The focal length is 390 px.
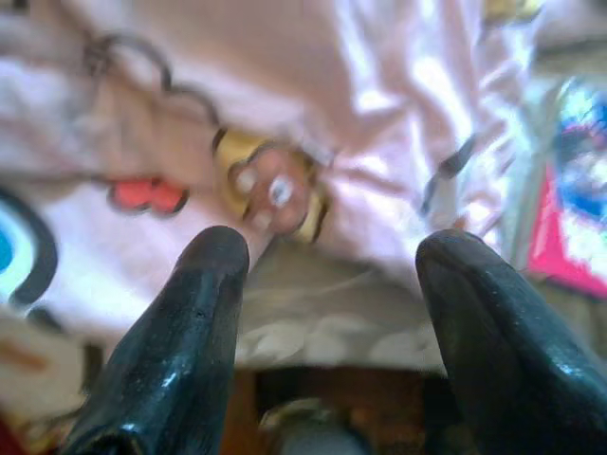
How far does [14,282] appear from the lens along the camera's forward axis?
0.183 meters

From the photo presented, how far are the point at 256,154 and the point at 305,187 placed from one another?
32 millimetres

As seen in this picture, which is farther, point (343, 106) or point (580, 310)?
point (580, 310)

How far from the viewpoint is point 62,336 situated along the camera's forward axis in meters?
0.206

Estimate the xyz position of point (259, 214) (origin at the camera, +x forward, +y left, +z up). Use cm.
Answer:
(21.5, 2.7, 0.7)

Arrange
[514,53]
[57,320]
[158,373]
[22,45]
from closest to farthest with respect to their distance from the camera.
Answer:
[158,373]
[22,45]
[57,320]
[514,53]

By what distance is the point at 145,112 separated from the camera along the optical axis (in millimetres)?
195

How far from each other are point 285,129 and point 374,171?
5.3cm

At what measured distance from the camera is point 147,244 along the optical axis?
0.662 feet

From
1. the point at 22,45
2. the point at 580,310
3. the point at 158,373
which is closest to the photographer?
the point at 158,373

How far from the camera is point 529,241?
0.252 metres

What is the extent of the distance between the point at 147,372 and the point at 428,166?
194 millimetres

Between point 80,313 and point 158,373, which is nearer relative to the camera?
point 158,373

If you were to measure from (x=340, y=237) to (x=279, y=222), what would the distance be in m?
0.036

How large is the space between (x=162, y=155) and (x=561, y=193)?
0.869ft

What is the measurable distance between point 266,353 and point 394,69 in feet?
0.609

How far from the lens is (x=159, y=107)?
197 mm

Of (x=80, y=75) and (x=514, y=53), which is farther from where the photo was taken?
(x=514, y=53)

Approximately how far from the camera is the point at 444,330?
3.46 inches

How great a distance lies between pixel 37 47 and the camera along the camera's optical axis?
167 millimetres

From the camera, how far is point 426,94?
21.2 cm

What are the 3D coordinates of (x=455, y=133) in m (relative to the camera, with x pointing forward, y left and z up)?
(0.219, -0.085, 0.054)

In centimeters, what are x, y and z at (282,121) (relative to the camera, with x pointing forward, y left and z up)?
(20.3, 1.4, 5.6)
